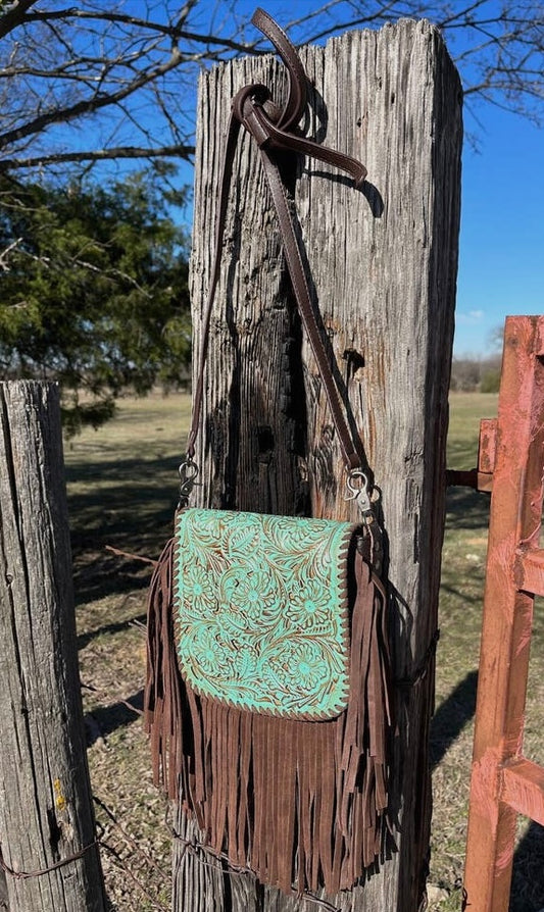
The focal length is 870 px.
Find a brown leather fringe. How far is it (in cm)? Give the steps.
Location: (277, 760)
Edge pixels: (151, 586), (365, 867)
Size in pixels = sqrt((365 - 151)**2 + (867 - 586)**2) = 353 px
Physical size ~ 40.3 cm
Distance from the camera = focal length * physical size / size in pixels = 870 * 40.3 / 353 = 99.3 cm
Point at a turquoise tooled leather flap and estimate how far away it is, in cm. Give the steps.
Location: (264, 610)
Edge pixels: (224, 510), (307, 718)
Size in pixels = sqrt((307 - 224)**2 + (718 - 510)**2) = 224 px
Physical size ~ 24.8 cm
Distance from the camera = focal length * physical size / size in pixels = 870 * 24.8 / 224 = 96.3 cm
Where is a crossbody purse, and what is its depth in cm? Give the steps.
Location: (274, 621)
Edge pixels: (267, 15), (286, 891)
Size in pixels = sqrt((286 - 267)**2 + (891 - 15)**2) = 876 px
Physical size ~ 97.6 cm
Distance from the camera = focal length * physical size / size in pixels = 870 * 97.6 / 876 = 96.9 cm
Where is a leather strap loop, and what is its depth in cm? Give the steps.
Location: (268, 144)
Edge pixels: (260, 9), (350, 470)
Size in pixels = sqrt((350 - 260)**2 + (470 - 9)**2) = 470 px
Physical size ~ 51.2 cm
Distance from the camera = focal length * physical size / size in pixels = 870 * 51.2 / 470 = 94.8 cm
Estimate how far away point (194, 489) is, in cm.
109.3
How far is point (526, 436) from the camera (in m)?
1.012
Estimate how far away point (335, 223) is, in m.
0.953
